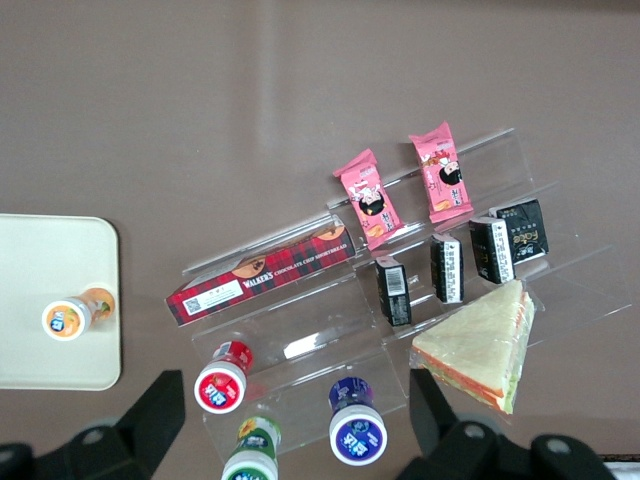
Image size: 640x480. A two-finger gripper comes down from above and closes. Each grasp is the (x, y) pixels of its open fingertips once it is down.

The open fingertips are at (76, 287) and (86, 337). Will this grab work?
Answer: Yes

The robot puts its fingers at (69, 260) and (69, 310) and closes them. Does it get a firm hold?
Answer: No

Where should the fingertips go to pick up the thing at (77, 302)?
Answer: [[64, 289], [92, 336]]

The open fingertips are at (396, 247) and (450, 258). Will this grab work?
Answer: No

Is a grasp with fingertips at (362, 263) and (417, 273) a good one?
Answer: Yes

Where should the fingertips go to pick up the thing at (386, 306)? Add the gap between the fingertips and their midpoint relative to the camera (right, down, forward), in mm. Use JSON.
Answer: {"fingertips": [[370, 291], [412, 285]], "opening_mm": 53, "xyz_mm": [82, 59, 476]}

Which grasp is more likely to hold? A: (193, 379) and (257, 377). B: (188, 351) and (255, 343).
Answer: A

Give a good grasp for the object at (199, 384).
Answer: [[194, 366], [254, 392]]

